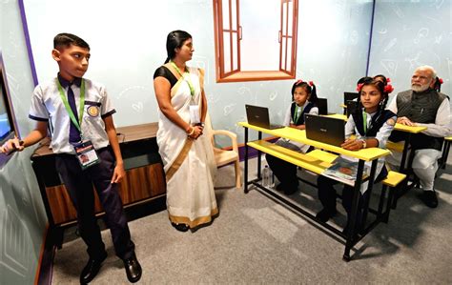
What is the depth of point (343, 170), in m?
1.66
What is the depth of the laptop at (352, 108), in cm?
257.6
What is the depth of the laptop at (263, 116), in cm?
217.4
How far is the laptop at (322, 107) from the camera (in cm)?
279.9
